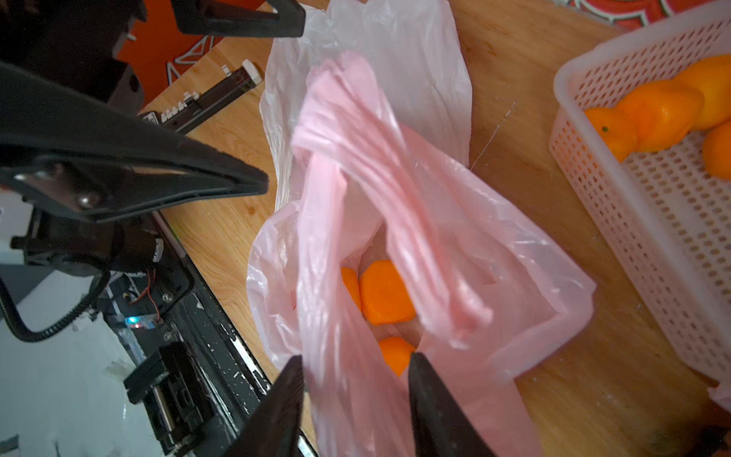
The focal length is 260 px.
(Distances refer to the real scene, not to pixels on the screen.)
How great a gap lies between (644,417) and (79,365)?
721 millimetres

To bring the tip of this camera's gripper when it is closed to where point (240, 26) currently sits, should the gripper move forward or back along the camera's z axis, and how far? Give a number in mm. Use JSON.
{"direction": "forward", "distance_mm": 67}

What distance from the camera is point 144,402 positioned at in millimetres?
329

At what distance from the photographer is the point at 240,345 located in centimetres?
35.1

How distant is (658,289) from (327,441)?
361 mm

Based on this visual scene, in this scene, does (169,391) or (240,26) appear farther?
(169,391)

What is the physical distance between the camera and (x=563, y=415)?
10.79 inches

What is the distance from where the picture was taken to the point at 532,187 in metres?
0.350

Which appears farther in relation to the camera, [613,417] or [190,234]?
[190,234]

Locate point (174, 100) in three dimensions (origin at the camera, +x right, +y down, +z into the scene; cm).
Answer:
(-36.4, -22.7, 50.9)

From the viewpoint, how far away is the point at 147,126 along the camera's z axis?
0.294 feet

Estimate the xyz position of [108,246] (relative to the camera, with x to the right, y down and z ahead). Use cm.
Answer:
(-33.4, 3.0, 34.2)

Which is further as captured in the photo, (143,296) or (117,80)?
(143,296)

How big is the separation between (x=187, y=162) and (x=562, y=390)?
0.393m

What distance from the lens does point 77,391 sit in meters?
0.371

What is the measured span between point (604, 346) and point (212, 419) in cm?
47.7

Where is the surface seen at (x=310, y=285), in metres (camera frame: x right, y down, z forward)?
(-0.017, 0.022, 0.095)

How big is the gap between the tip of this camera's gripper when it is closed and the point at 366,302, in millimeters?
204

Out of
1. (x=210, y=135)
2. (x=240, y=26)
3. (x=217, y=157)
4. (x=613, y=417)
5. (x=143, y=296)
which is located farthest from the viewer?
(x=210, y=135)

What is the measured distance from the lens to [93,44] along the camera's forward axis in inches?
3.79

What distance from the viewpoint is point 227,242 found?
0.401 m

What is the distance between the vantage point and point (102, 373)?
0.373m

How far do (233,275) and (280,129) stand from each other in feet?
0.723

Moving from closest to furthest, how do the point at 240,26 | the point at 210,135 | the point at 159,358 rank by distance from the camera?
the point at 240,26
the point at 159,358
the point at 210,135

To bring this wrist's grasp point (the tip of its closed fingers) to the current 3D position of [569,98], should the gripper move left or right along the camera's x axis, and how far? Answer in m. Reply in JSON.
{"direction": "right", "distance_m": 0.221}

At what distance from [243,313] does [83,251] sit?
0.201 meters

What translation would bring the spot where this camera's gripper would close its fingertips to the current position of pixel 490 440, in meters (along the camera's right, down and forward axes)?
(0.076, 0.067, 0.053)
